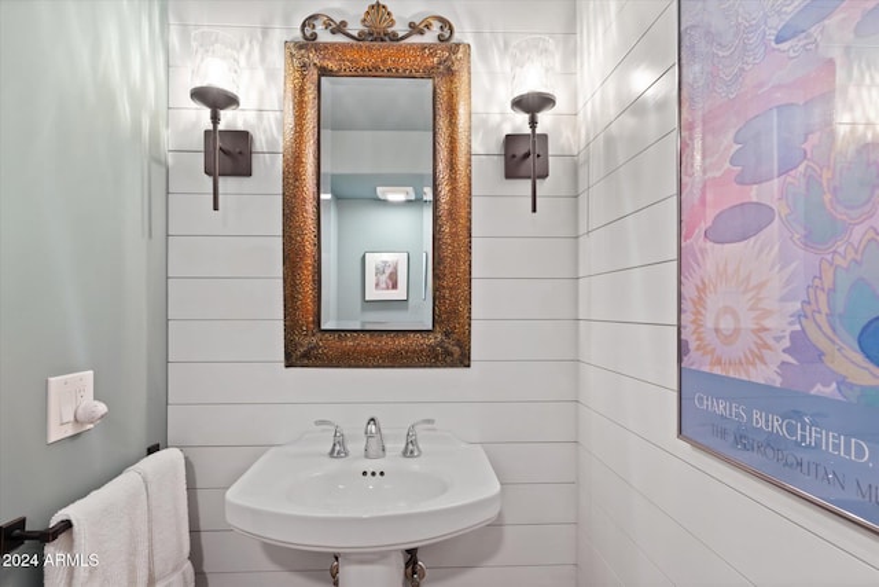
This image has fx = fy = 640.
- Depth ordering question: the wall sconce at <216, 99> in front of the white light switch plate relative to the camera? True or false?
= false
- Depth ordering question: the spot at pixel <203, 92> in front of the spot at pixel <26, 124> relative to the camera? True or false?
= false
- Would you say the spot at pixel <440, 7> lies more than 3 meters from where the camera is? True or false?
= false
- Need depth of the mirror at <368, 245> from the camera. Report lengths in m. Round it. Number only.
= 1.7
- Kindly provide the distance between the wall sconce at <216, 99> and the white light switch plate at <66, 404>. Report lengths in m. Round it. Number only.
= 0.8
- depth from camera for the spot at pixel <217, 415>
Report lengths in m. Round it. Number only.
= 1.7
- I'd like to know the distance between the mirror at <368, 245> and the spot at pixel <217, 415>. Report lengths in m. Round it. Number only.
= 0.6
